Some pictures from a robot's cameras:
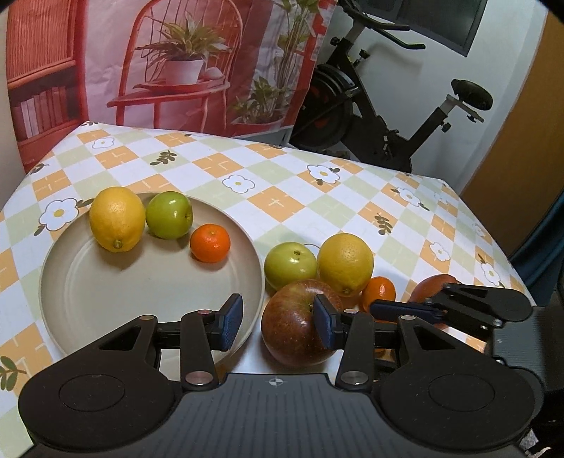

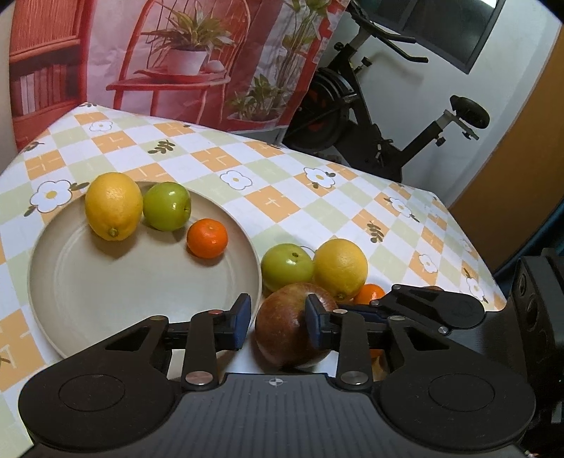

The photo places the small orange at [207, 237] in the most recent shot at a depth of 22 centimeters.
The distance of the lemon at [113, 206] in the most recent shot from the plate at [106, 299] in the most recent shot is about 7 centimeters.
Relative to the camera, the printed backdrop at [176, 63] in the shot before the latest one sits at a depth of 62 centimeters.
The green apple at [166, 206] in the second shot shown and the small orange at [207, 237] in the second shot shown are 5 centimeters apart.
